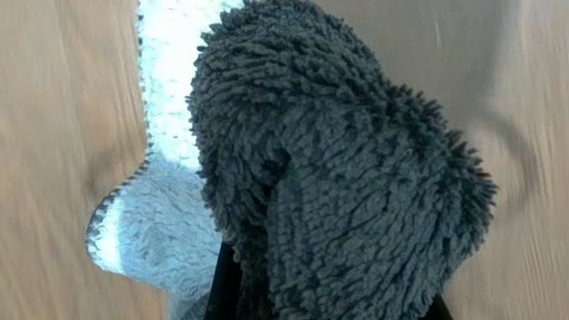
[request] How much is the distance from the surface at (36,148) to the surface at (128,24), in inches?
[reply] 4.3 inches
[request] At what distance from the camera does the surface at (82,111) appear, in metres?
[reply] 0.393 metres
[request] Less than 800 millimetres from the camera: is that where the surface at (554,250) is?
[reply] yes
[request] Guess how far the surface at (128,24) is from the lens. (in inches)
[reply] 14.7 inches
